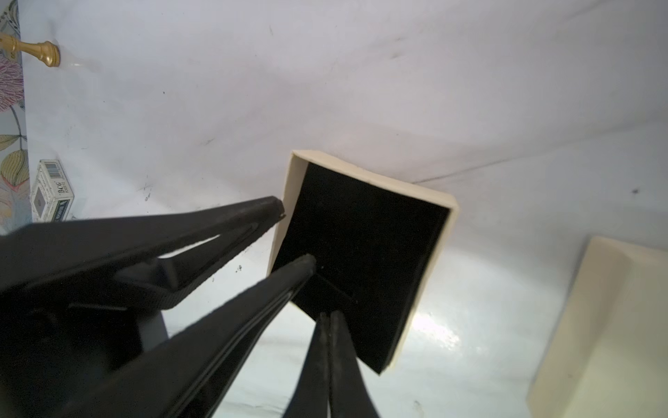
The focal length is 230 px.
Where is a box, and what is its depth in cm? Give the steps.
Position in the image: (372, 224)
Opposite edges: (274, 237), (424, 287)
Size in the image = √((424 − 274)² + (287 − 237)²) = 158 px
Real size ≈ 8.3 cm
Depth = focal length × real size ÷ size in the image = 230 × 8.3 ÷ 158 = 12.1 cm
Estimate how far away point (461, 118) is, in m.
0.12
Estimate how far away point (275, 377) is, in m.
0.20
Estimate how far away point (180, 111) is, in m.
0.22
